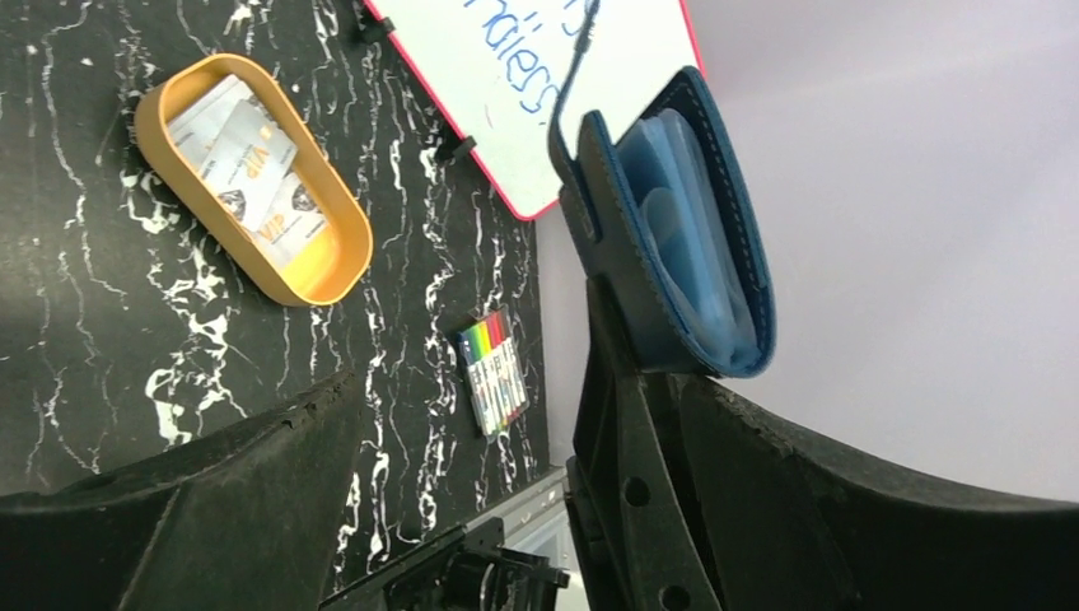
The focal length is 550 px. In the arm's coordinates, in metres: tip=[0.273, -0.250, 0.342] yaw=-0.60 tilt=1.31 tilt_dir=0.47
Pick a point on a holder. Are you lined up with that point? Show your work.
Holder: pixel (687, 242)
Spot straight below the gripper: (18, 378)
Offset right in the image ≈ -0.001 m
Offset up in the image ≈ 0.030 m
Image right, in the arm's axes = (cos(yaw), sin(yaw)) = (cos(-0.60), sin(-0.60)) = (0.825, -0.565)
Image up, in the arm's axes = (-sin(yaw), cos(yaw)) = (0.565, 0.825)
Move = offset right * image right + offset up * image up = -0.001 * (0.825, -0.565) + 0.030 * (0.565, 0.825) = (0.016, 0.025) m
Goal = tip + move = (0.273, -0.250) + (0.016, 0.025) = (0.289, -0.225) m
Length of the move = sqrt(0.016^2 + 0.025^2) = 0.030 m
Lined up (within 0.02 m)? 0.030 >= 0.02, so no
